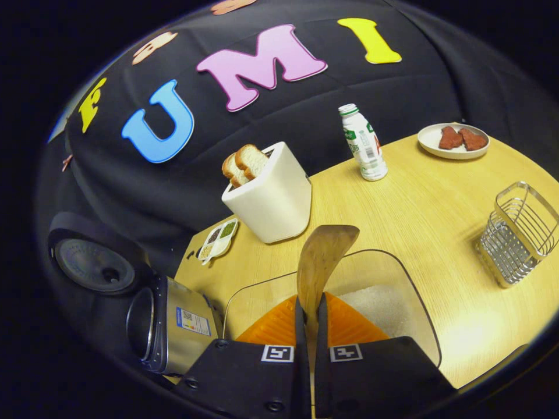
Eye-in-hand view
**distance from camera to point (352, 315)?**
92 millimeters.

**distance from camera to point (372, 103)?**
476 millimeters.

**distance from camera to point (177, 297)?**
240 millimeters.

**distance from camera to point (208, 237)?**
626 millimeters.

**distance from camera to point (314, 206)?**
438 millimeters.

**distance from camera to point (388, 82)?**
416 millimeters.

